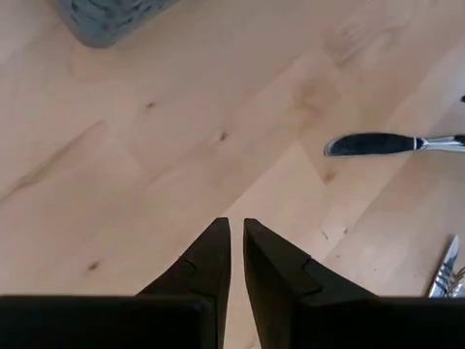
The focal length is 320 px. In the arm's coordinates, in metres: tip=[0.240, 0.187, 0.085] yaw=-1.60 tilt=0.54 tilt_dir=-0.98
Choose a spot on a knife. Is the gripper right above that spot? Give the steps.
Knife: pixel (375, 143)
Spot straight below the gripper: (166, 203)
Error right in the picture ~ 0.182 m
Error up in the picture ~ 0.040 m
Picture right, in the arm's axes = (cos(yaw), sin(yaw)) = (cos(-1.60), sin(-1.60)) = (-0.029, -1.000)
Picture up, in the arm's axes = (-sin(yaw), cos(yaw)) = (1.000, -0.029)
Move = error right * picture right + error up * picture up = 0.182 * (-0.029, -1.000) + 0.040 * (1.000, -0.029) = (0.035, -0.183) m
Target = tip + move = (0.240, 0.187) + (0.035, -0.183) = (0.275, 0.004) m
Length of the move = sqrt(0.035**2 + (-0.183)**2) = 0.186 m
Lined up (within 0.02 m)? 0.186 >= 0.02, so no
